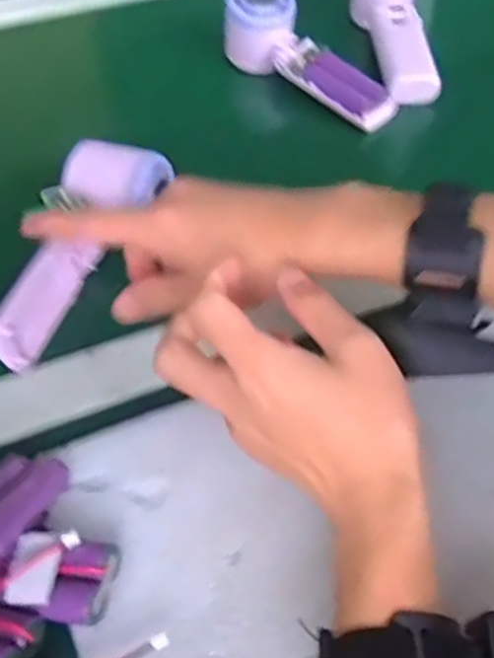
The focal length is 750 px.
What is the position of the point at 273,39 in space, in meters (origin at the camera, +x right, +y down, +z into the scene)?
(0.022, -0.233, 0.604)

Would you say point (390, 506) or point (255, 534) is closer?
point (390, 506)

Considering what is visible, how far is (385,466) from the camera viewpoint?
0.306 metres

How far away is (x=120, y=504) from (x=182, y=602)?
0.187ft

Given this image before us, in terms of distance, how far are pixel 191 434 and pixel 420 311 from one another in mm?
132

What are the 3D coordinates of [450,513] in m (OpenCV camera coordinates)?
(0.100, 0.090, 0.367)

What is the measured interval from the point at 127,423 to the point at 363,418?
14.5 centimetres

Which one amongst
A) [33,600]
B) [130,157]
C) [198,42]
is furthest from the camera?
[198,42]

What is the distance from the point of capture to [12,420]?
16.30 inches

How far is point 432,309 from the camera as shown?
1.182 ft

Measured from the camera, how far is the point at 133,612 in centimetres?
33.9

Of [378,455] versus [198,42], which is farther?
[198,42]

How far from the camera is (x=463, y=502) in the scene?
0.370 m

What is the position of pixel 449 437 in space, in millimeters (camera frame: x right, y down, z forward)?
(105, 56, 387)

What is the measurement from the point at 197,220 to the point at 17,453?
0.151 m

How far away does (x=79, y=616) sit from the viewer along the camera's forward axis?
1.090 feet

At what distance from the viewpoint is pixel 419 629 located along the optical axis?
0.889ft

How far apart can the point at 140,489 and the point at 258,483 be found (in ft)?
0.192

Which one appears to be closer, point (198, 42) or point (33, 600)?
point (33, 600)

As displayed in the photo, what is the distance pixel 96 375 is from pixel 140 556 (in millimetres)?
117

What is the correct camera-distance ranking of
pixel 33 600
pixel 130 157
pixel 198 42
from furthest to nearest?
pixel 198 42
pixel 130 157
pixel 33 600

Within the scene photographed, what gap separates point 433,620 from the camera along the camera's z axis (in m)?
0.277

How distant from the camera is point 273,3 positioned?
0.603 metres
